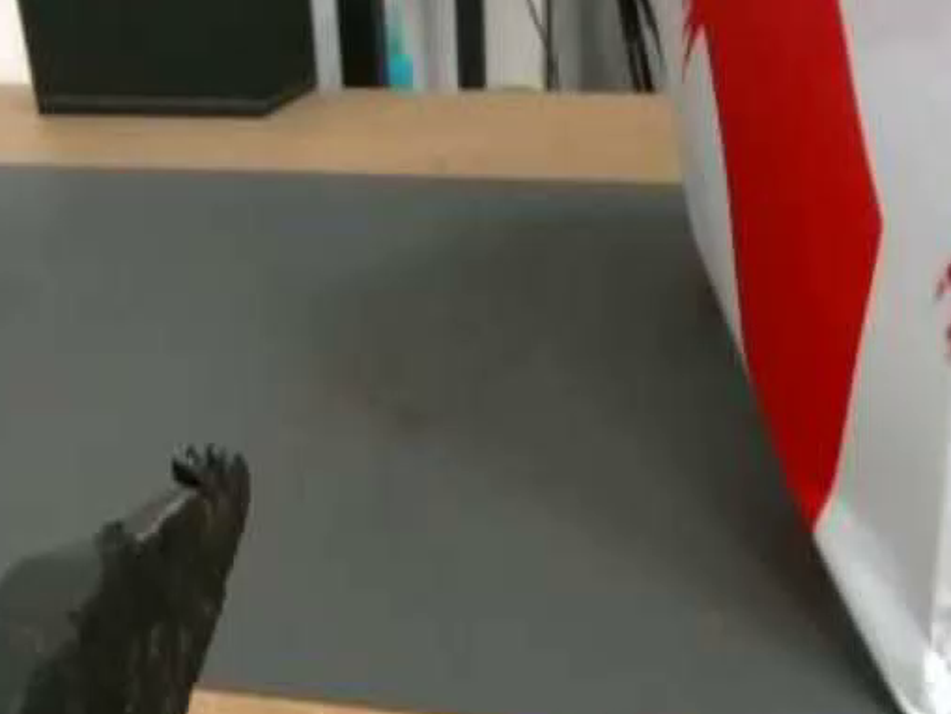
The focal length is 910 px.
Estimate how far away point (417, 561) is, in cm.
27.9
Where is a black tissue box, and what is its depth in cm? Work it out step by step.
Position in the image: (139, 27)
Edge pixels: (23, 27), (311, 27)
Size in the image = 311 - 23 = 288 px
Physical size ≈ 22.8 cm
Depth = focal length * physical size / size in the image = 910 * 22.8 / 288 = 72.0 cm
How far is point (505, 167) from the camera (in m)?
0.610
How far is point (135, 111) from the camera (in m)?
0.741
